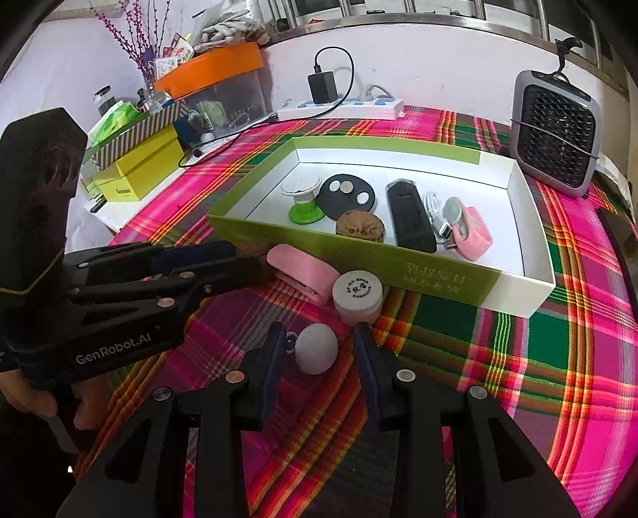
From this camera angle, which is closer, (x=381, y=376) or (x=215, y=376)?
(x=381, y=376)

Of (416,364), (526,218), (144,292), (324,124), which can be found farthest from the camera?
(324,124)

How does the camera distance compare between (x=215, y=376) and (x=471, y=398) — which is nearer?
(x=471, y=398)

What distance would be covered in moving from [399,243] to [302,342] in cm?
8.5

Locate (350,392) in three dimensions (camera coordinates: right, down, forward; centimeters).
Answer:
(1.6, 6.7, 11.0)

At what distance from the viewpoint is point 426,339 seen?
0.393 feet

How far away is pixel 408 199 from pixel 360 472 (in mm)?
172

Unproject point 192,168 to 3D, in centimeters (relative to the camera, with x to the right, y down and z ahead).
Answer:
(-23.0, -16.7, 38.7)

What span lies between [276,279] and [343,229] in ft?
0.186

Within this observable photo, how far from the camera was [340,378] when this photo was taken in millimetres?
116

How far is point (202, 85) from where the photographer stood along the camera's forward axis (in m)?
0.380

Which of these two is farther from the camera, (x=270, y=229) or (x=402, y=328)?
(x=270, y=229)

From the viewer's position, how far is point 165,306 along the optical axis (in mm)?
79

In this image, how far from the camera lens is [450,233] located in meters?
0.148

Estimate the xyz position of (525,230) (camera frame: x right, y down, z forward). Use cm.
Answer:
(15.4, -2.3, 13.6)

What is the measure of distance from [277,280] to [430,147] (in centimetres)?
18.3

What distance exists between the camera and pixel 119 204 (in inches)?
16.25

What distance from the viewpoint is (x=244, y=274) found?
0.136 metres

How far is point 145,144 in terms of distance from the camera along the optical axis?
13.47 inches

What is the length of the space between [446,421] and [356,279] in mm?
87

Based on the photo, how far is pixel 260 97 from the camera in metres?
0.524

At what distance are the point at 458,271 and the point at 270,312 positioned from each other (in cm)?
11.3

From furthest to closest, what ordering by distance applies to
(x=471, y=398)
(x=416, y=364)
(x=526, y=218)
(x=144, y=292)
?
(x=526, y=218)
(x=416, y=364)
(x=144, y=292)
(x=471, y=398)
